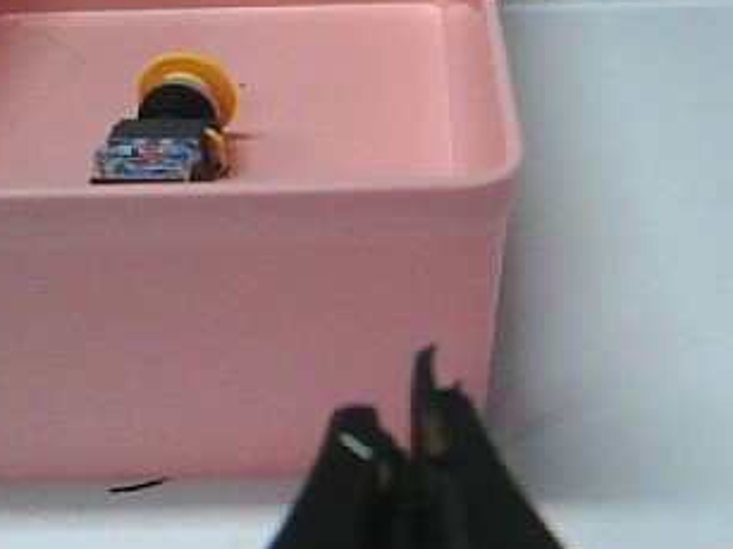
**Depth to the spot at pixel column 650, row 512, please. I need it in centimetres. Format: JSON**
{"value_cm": 32.1}

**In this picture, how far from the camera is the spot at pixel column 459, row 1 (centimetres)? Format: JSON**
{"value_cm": 44.1}

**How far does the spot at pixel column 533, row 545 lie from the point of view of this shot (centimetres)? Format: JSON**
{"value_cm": 8.7}

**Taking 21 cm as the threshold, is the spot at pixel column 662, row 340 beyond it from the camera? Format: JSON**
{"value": true}

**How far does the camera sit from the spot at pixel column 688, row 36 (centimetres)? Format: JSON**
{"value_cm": 53.0}

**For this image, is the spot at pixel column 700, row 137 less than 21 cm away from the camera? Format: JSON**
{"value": false}

